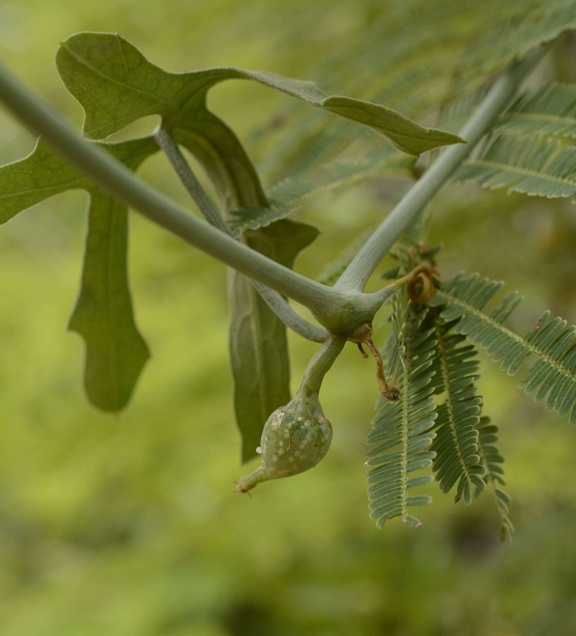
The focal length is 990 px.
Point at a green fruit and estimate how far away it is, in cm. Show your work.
Position in the image: (297, 425)
Opposite edges: (246, 492), (341, 336)
Span in pixels = sqrt((341 - 246)^2 + (492 - 336)^2) = 183 px
Actual span: about 2.5 cm
Depth = focal length * actual span / span in pixels = 990 * 2.5 / 183 = 13.5 cm
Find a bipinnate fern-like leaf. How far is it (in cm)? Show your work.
Position in the image: (404, 433)
Opposite edges: (379, 527), (421, 317)
Span in pixels = sqrt((421 - 379)^2 + (527 - 317)^2) = 214 px
Actual span: about 3.2 cm
Depth = focal length * actual span / span in pixels = 990 * 3.2 / 214 = 14.8 cm
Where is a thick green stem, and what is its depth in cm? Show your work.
Position in the image: (435, 175)
Opposite edges: (342, 289), (542, 47)
Span in pixels = sqrt((542 - 342)^2 + (289 - 47)^2) = 314 px
Actual span: about 5.4 cm
Depth = focal length * actual span / span in pixels = 990 * 5.4 / 314 = 17.0 cm
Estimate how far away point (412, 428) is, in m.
0.145
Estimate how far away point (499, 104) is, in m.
0.201
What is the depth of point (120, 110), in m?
0.152
